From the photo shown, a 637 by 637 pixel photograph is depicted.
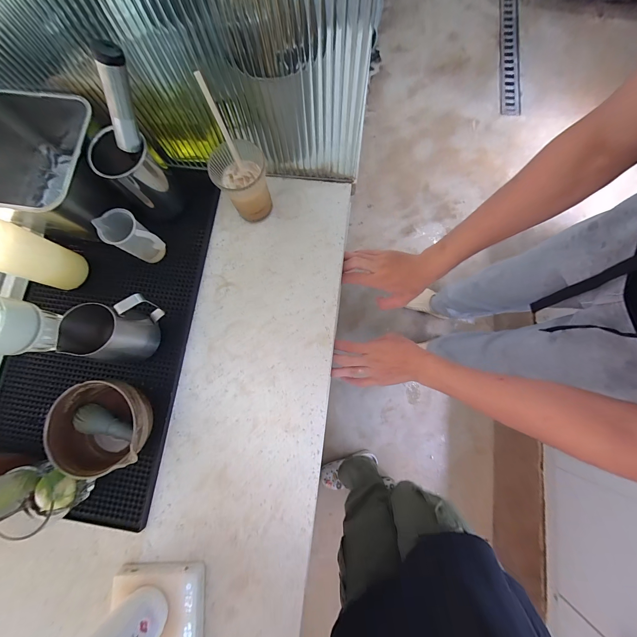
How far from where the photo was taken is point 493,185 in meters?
1.252

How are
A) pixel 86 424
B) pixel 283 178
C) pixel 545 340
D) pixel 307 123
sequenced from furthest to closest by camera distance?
1. pixel 545 340
2. pixel 283 178
3. pixel 307 123
4. pixel 86 424

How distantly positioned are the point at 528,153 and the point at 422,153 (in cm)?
43.9

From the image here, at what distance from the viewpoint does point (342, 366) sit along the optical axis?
19.62 inches

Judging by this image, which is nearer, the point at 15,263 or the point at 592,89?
the point at 15,263

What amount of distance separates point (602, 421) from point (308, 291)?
394 mm

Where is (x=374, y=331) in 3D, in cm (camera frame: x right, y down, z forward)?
(24.3, 5.8, 122.4)

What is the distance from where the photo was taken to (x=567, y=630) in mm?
910

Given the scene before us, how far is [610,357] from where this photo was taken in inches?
18.39

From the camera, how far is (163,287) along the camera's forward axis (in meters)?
0.481

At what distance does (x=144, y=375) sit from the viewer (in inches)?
17.88

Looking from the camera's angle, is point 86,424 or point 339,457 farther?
point 339,457

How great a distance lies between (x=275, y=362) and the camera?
458 mm

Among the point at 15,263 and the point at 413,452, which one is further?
the point at 413,452

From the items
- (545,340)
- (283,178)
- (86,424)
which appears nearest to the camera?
(86,424)

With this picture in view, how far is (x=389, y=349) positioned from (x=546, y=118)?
1.502 metres

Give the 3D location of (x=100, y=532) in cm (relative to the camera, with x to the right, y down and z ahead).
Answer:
(-32.1, 31.5, 41.4)

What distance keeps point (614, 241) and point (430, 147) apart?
1083mm

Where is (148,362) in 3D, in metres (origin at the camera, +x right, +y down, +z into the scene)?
(-0.278, 0.071, 0.458)

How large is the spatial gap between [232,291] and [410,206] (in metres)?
1.104

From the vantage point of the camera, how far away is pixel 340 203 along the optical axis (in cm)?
50.2

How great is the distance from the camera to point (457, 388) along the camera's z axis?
1.378 ft

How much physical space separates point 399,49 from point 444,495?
199.2cm
